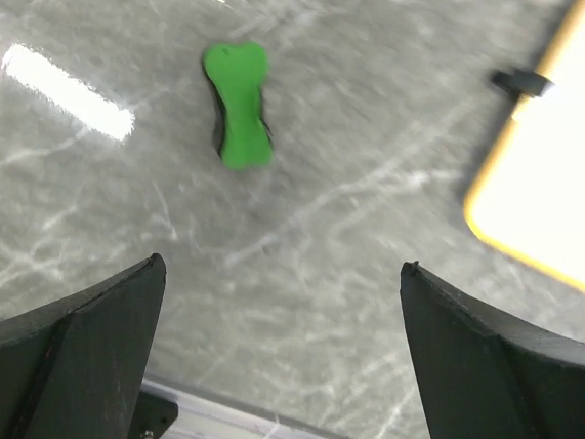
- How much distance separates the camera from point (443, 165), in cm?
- Roughly 32.4 cm
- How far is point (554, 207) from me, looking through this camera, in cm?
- Roughly 30.7 cm
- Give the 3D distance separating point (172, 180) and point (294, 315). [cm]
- Roughly 16.1 cm
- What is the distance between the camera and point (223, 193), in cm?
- Roughly 28.7 cm
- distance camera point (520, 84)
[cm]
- Roughly 27.9 cm
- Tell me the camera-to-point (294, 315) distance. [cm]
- Roughly 35.4 cm
